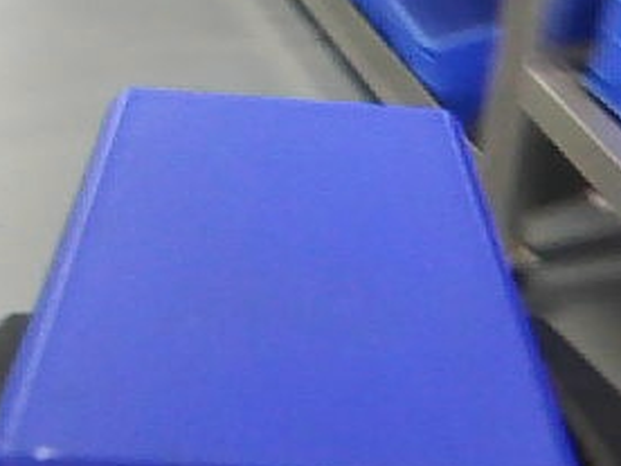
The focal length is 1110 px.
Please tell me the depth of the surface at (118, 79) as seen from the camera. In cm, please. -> approx. 200.6 centimeters
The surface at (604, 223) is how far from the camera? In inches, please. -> approx. 67.4 inches
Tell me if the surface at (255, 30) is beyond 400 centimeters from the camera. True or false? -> false
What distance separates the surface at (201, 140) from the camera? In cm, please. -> approx. 13.8 centimeters
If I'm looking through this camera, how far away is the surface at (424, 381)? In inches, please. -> approx. 3.8 inches
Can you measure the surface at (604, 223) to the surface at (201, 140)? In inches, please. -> approx. 64.5 inches
